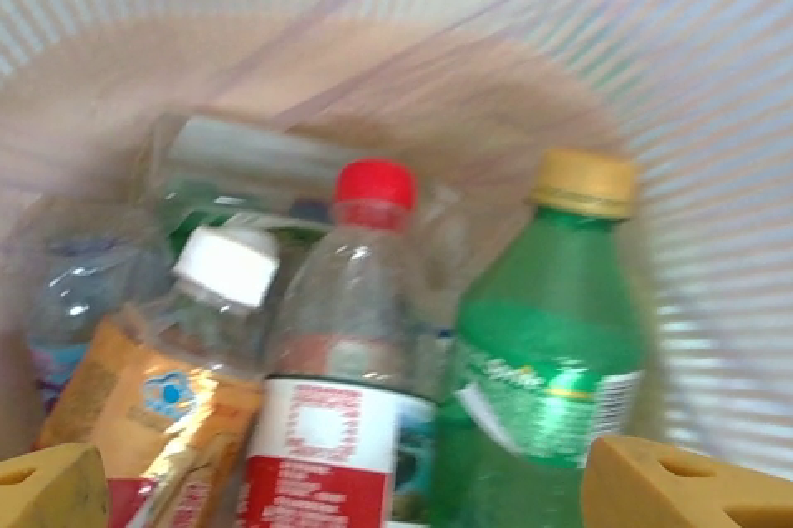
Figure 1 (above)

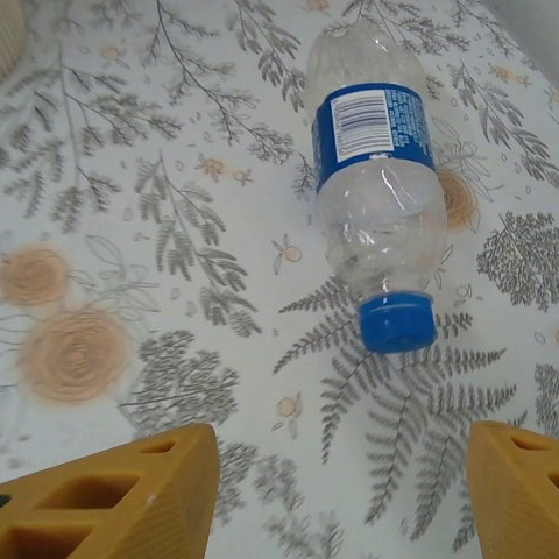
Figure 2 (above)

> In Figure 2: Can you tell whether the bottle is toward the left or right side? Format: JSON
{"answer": "right"}
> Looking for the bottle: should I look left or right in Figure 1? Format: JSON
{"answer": "right"}
